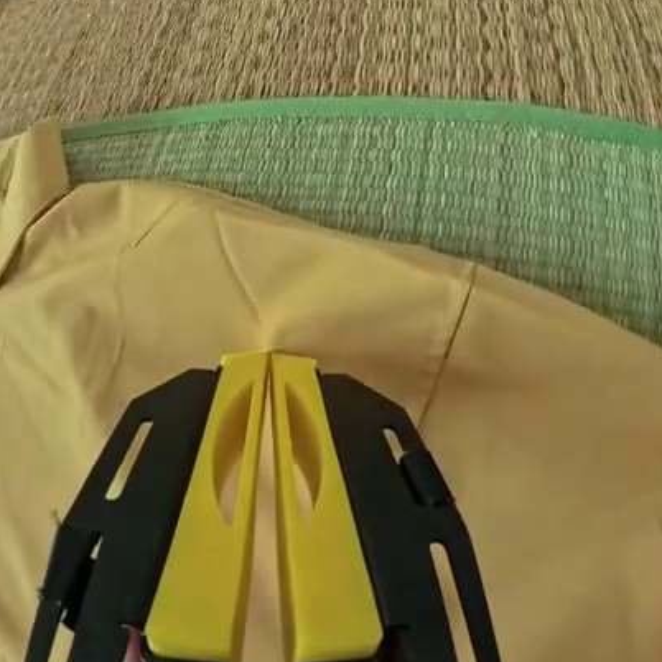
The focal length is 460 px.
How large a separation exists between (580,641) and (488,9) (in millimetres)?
321

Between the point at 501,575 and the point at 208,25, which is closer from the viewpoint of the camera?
the point at 501,575

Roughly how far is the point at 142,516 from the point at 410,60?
25.9 centimetres

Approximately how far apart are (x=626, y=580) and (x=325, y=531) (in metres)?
0.15

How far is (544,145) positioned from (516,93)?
0.04m

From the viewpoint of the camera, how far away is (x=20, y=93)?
0.31 metres

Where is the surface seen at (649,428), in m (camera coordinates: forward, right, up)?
(0.150, 0.121, -0.033)

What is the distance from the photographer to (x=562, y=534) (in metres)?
0.15

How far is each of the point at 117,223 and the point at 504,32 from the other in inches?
9.52

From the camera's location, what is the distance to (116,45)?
0.955 ft

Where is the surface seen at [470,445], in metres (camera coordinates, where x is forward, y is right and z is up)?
(0.162, 0.051, -0.041)

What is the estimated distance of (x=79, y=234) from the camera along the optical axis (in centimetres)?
22.5

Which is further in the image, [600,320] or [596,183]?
[596,183]

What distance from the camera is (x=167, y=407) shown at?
0.09 metres

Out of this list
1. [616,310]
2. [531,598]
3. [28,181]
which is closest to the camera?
[531,598]

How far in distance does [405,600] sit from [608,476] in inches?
5.01

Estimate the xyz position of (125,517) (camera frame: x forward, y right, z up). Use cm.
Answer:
(6.8, -3.4, -3.1)

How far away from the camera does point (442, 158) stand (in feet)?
0.70

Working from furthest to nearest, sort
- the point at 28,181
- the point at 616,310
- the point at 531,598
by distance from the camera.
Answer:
the point at 28,181
the point at 616,310
the point at 531,598

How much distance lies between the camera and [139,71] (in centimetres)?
27.6

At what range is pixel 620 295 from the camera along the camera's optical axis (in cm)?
18.4

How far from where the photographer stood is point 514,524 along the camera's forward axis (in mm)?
153

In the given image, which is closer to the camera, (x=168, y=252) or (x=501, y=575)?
(x=501, y=575)
